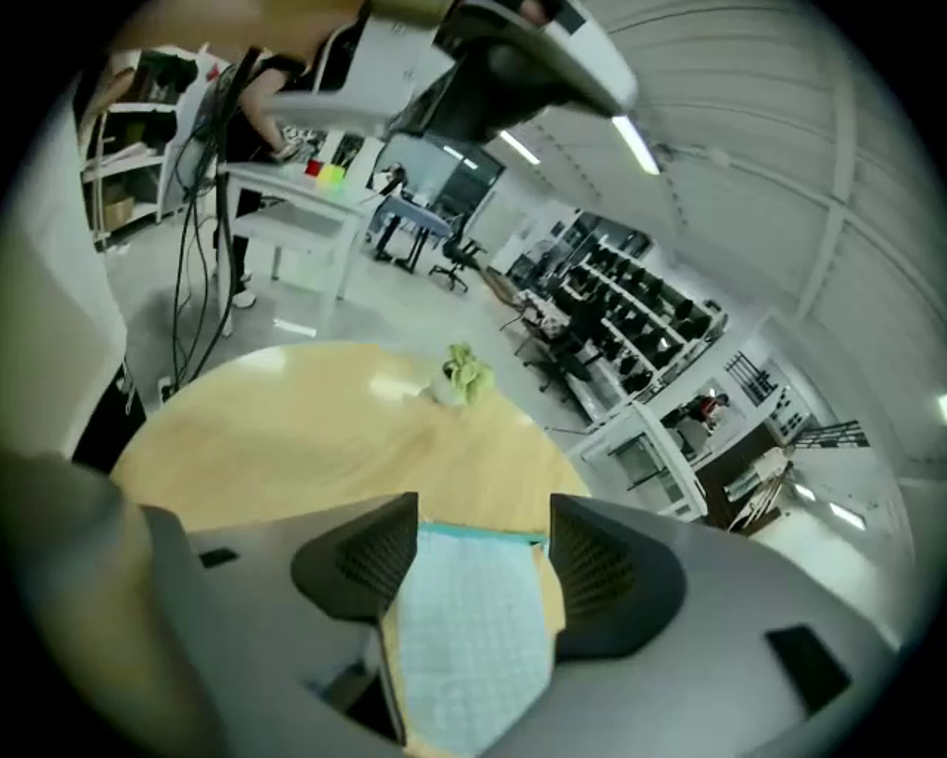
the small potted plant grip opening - 0.08 metres
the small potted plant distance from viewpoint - 0.26 metres
